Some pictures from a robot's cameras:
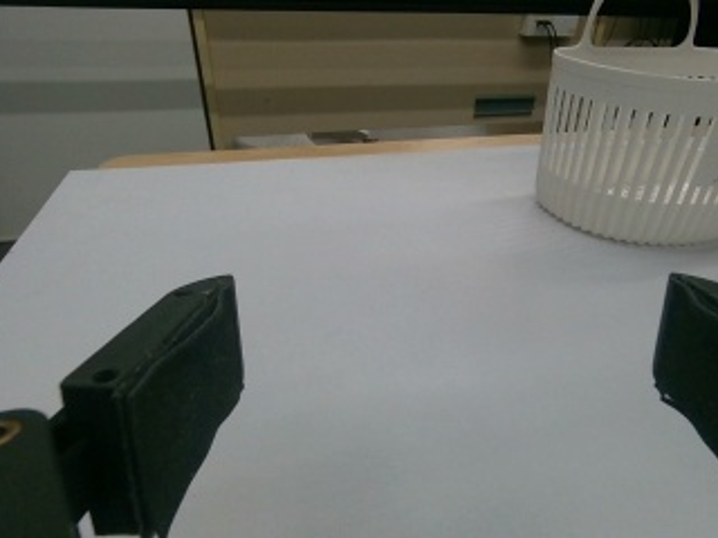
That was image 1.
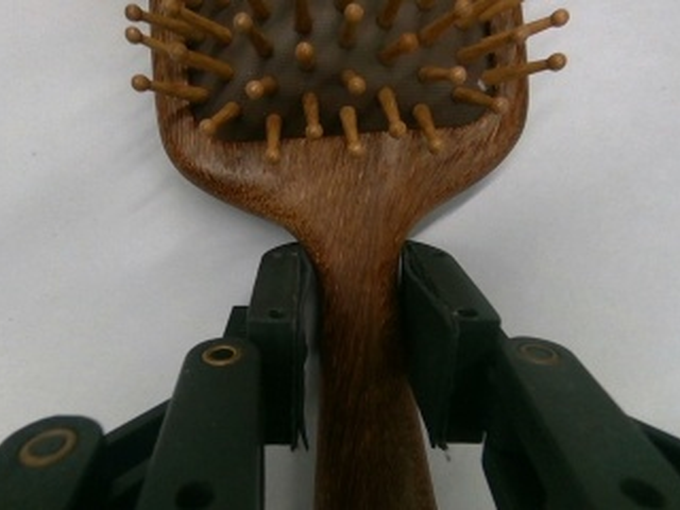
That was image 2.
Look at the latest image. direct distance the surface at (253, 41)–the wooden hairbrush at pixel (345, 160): 26 mm.
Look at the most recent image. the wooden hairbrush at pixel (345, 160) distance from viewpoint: 86 mm.
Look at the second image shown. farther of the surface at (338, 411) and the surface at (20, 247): The surface at (20, 247).
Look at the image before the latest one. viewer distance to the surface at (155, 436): 67 mm.
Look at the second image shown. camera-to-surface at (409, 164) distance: 87 mm.
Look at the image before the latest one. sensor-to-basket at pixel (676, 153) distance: 255 mm.
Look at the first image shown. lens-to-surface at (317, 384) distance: 200 mm.
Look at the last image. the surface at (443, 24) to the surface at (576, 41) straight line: 61 mm.
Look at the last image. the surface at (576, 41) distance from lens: 121 mm.
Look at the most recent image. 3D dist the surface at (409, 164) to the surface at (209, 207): 51 mm.
